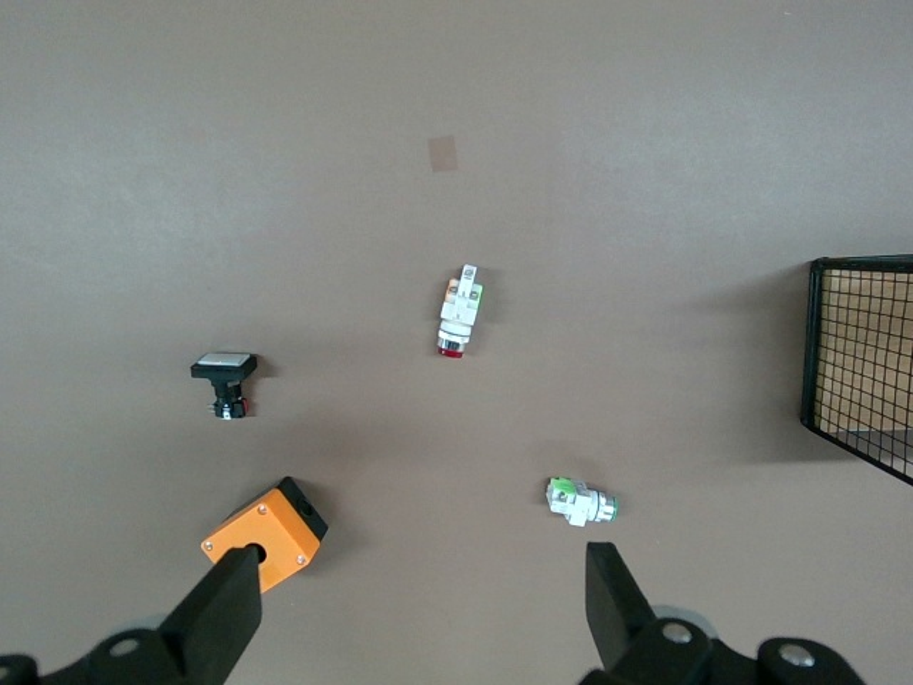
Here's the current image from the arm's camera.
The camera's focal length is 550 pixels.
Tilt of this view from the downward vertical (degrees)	10
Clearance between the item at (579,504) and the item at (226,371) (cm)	29.4
